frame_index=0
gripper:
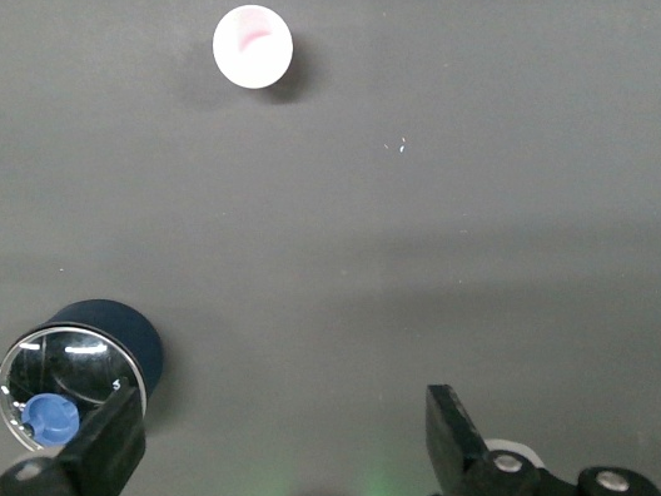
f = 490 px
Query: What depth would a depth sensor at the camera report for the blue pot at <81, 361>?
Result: Around 54.9cm.
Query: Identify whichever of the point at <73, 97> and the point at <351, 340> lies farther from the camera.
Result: The point at <351, 340>.
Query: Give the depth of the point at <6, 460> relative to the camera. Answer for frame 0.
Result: Around 67.9cm.
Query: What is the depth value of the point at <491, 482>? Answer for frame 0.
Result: Around 10.1cm.
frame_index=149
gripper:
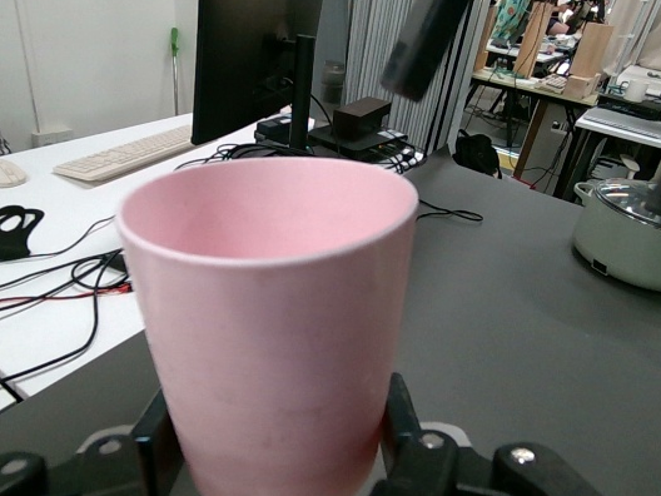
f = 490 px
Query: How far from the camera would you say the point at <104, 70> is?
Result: Around 224.7cm.
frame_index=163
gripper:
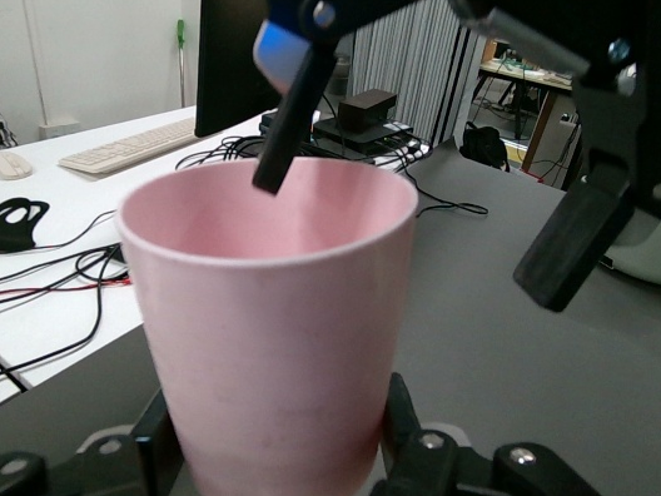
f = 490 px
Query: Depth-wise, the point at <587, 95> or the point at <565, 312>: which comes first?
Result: The point at <587, 95>.
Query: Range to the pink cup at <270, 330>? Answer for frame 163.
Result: Around 8.4cm.
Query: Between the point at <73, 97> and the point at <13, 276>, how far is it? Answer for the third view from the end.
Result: Around 24.3cm.
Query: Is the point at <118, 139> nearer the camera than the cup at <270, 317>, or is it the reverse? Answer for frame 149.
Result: The cup at <270, 317>.
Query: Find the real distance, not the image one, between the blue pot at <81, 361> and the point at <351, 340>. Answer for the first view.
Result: Around 32.4cm.
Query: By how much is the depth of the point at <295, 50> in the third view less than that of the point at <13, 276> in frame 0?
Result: 48.3cm.
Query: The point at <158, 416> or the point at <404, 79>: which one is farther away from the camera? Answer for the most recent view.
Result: The point at <404, 79>.
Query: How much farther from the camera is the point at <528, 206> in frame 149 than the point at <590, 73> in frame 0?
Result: 63.6cm.
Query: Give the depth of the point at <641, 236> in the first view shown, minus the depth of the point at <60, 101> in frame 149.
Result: -151.5cm.
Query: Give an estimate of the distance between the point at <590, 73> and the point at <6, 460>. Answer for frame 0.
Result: Around 91.6cm.
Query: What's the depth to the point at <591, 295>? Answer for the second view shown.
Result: Around 88.6cm.
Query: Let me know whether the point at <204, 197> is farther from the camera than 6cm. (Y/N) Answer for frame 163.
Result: Y.
